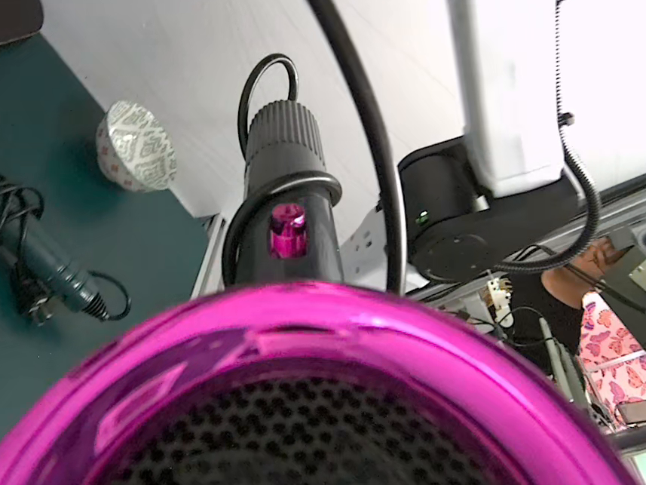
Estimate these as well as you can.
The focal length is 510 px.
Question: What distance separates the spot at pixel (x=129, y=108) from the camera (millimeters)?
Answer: Its depth is about 620 millimeters.

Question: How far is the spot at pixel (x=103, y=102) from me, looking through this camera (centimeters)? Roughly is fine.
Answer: It's 70 centimeters away.

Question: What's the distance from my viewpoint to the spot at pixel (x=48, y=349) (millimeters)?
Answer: 471 millimeters or so.

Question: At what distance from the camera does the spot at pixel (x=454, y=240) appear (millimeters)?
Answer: Approximately 401 millimeters.

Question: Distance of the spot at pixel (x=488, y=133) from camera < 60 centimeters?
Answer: yes

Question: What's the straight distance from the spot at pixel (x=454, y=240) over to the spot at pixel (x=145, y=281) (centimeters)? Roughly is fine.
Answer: My estimate is 39 centimeters.

